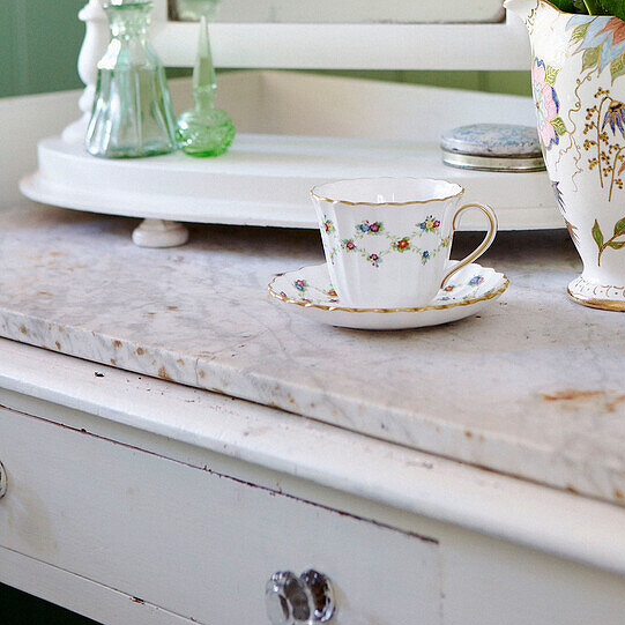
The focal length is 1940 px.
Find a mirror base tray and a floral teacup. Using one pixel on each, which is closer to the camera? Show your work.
Mirror base tray: at (295, 154), depth ≈ 137.4 cm
Floral teacup: at (392, 239), depth ≈ 111.4 cm
Depths: 111.4 < 137.4
Closer to the camera: floral teacup
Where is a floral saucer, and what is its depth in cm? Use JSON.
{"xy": [434, 312], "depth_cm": 112.3}
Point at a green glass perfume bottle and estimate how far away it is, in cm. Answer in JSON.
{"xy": [202, 8], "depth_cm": 145.7}
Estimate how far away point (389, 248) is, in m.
1.11
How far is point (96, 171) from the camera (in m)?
1.37
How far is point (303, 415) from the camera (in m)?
1.06
